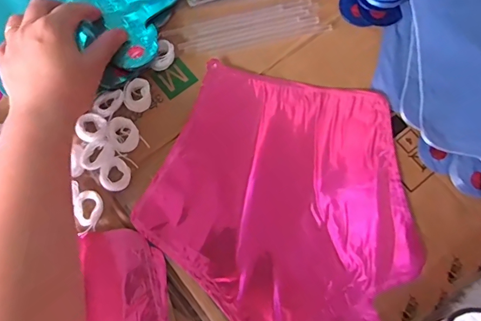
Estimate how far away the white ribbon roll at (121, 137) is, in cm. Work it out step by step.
Endpoints: (122, 116), (122, 153)
True size ≈ 3.3 cm
Apparent size = 153 - 116 = 37 px
Focal length ≈ 420 px
Distance from the camera = focal length × true size / apparent size = 420 × 3.3 / 37 = 37.5 cm
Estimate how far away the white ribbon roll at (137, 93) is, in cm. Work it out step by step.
Endpoints: (137, 77), (137, 113)
True size ≈ 3.2 cm
Apparent size = 113 - 77 = 36 px
Distance from the camera = focal length × true size / apparent size = 420 × 3.2 / 36 = 37.3 cm
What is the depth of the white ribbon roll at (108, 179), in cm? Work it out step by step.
Endpoints: (114, 156), (114, 191)
True size ≈ 3.1 cm
Apparent size = 191 - 156 = 35 px
Distance from the camera = focal length × true size / apparent size = 420 × 3.1 / 35 = 37.2 cm
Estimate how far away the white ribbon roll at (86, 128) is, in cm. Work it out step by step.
Endpoints: (75, 127), (106, 127)
True size ≈ 2.9 cm
Apparent size = 106 - 75 = 31 px
Distance from the camera = focal length × true size / apparent size = 420 × 2.9 / 31 = 39.3 cm
